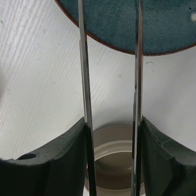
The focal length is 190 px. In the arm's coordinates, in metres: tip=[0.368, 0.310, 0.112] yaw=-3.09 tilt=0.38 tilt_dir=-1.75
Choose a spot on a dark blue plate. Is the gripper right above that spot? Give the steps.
Dark blue plate: at (106, 18)
Where the gripper would land: (107, 71)
Error right in the image ≈ 0.000 m
Error up in the image ≈ 0.063 m
Image right, in the arm's axes = (cos(yaw), sin(yaw)) = (cos(-3.09), sin(-3.09)) = (-0.999, -0.052)
Image up, in the arm's axes = (-sin(yaw), cos(yaw)) = (0.052, -0.999)
Move = error right · image right + error up · image up = 0.000 · (-0.999, -0.052) + 0.063 · (0.052, -0.999) = (0.003, -0.063) m
Goal = tip + move = (0.368, 0.310) + (0.003, -0.063) = (0.371, 0.247) m
Length of the move = √(0.003² + (-0.063)²) = 0.063 m
Lined up (within 0.02 m)? 0.063 ≥ 0.02, so no
